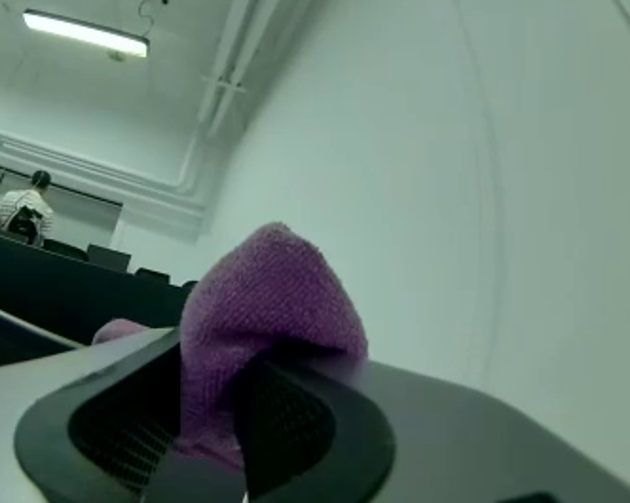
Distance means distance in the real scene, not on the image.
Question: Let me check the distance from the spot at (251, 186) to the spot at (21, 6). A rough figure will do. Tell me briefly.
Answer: Best guess: 3.3m.

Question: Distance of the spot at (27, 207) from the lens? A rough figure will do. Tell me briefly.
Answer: Around 1.7m.

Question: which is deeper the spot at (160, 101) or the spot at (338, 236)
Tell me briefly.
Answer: The spot at (160, 101) is farther.

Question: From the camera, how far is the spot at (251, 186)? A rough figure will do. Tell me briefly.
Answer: That's 2.1m.

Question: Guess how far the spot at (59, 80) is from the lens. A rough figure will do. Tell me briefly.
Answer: Roughly 2.2m.

